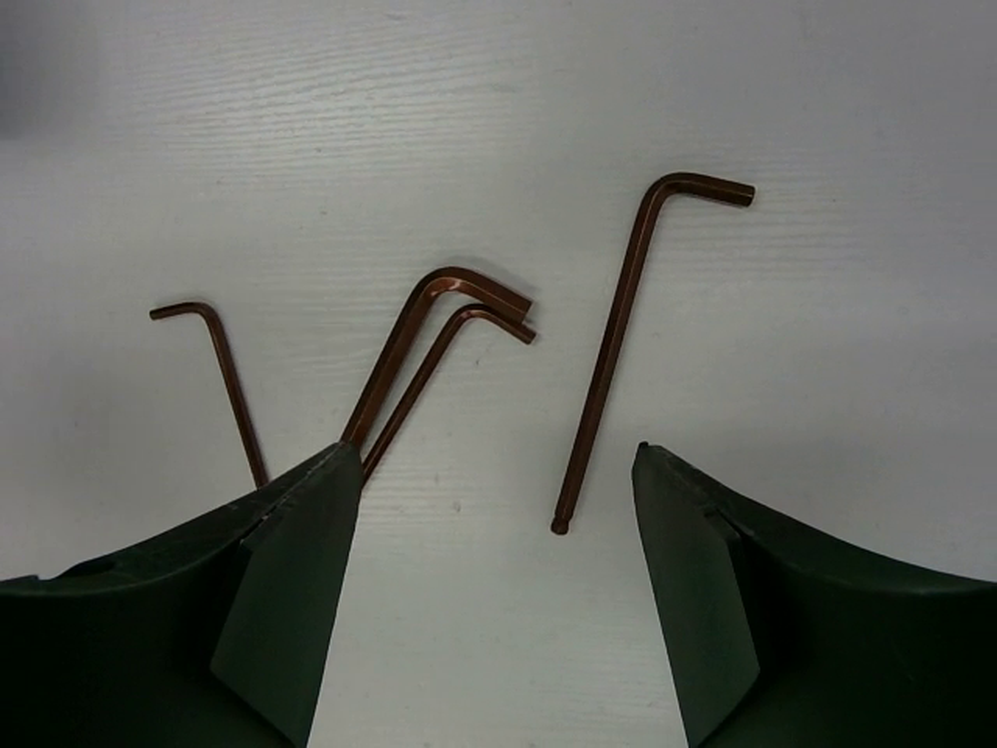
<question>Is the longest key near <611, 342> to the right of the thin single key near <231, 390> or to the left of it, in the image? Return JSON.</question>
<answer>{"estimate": "right"}</answer>
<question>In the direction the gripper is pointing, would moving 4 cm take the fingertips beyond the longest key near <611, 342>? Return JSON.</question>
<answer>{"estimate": false}</answer>
